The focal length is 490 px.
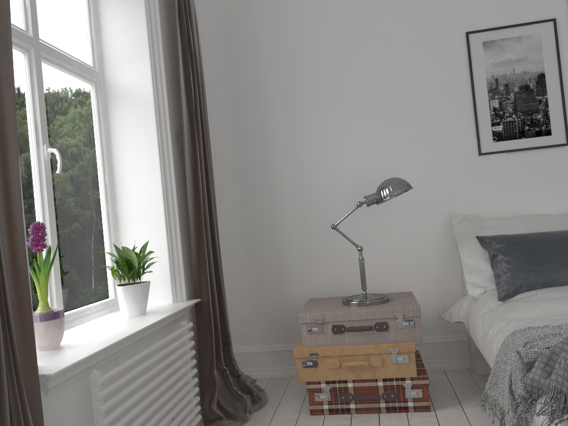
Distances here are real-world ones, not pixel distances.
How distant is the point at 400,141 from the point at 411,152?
104 millimetres

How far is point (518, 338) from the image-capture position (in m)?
1.86

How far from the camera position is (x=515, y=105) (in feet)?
10.3

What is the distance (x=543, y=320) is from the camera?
2092 millimetres

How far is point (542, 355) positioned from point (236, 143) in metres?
2.41

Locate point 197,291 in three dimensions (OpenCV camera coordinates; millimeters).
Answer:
(-486, 442, 2773)

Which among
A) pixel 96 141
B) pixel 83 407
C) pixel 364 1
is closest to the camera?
pixel 83 407

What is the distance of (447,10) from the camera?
3.23 m

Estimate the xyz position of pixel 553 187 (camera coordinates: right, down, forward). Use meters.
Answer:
(1.71, -0.16, 3.12)

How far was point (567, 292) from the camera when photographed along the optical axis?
238cm

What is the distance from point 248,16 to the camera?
11.4 feet

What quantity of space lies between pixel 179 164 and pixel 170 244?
1.62 feet

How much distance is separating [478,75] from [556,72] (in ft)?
1.52

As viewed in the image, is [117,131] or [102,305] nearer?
[102,305]

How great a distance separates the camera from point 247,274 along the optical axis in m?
3.46

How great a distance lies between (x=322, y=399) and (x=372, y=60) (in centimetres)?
217

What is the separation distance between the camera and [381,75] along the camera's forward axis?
330cm

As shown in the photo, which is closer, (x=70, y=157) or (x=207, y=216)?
(x=70, y=157)

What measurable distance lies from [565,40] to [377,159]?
4.53 ft

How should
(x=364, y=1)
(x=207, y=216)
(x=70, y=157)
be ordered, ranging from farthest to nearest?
(x=364, y=1) → (x=207, y=216) → (x=70, y=157)

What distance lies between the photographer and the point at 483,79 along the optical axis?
10.5 ft

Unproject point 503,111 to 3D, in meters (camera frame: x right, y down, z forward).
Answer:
(1.41, -0.65, 3.17)

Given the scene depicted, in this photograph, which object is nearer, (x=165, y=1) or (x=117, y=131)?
(x=117, y=131)
